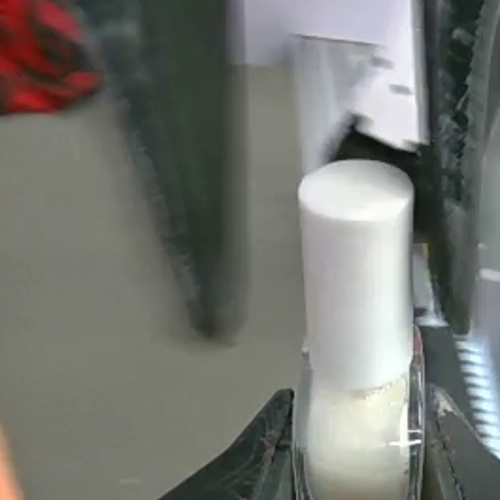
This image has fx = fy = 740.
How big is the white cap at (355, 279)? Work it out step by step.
Physical size ≈ 3.4 cm
Edge pixels: (355, 161), (355, 389)
Size in the image = 389 - 161 = 228 px
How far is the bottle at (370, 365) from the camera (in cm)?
12.0
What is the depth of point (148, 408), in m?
0.508
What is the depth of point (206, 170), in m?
0.114
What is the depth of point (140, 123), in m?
0.100
